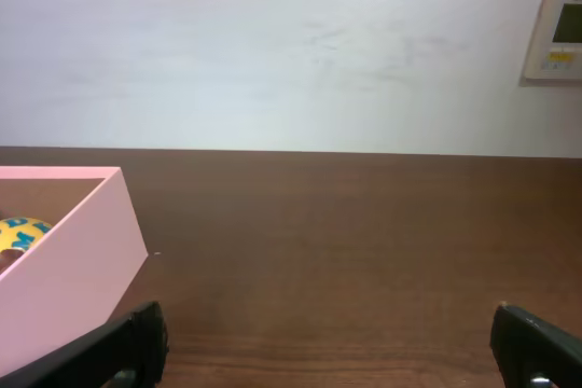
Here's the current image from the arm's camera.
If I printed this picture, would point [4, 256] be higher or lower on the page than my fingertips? higher
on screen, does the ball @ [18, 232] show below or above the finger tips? above
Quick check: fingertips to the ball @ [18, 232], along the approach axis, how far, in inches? 7.0 in
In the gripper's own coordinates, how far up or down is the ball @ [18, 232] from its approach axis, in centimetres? down: 8.0 cm
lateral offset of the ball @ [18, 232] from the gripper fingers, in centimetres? left: 26.6 cm
